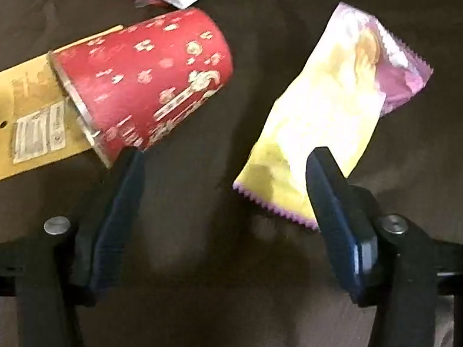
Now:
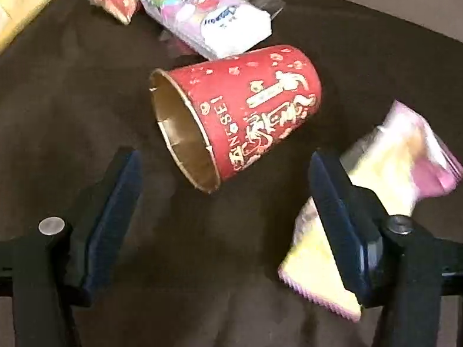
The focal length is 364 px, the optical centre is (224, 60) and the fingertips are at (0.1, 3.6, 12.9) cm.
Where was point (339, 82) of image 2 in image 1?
[304, 12]
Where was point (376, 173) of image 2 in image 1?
[331, 77]
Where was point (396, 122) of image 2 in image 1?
[344, 23]
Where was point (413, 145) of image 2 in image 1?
[368, 46]
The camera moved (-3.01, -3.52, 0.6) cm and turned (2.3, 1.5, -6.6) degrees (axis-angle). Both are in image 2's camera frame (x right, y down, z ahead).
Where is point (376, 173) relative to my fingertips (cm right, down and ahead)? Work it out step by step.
In image 1: (331, 77)
Lens distortion: too large to triangulate
Estimated depth ≈ 16.3 cm
Right of the camera ≈ 7.5 cm
Down from the camera ≈ 5.6 cm
From the fingertips = (right, down, depth) - fingertips = (7.5, 5.6, 16.3) - (0.1, 3.6, 12.9) = (7.4, 2.0, 3.4) cm
Between the fingers? no
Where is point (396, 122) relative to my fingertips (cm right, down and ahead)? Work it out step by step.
In image 1: (344, 23)
Lens distortion: too large to triangulate
Estimated depth ≈ 16.2 cm
Right of the camera ≈ 8.4 cm
Down from the camera ≈ 3.1 cm
From the fingertips = (right, down, depth) - fingertips = (8.4, 3.1, 16.2) - (0.1, 3.6, 12.9) = (8.3, -0.5, 3.3) cm
Between the fingers? no
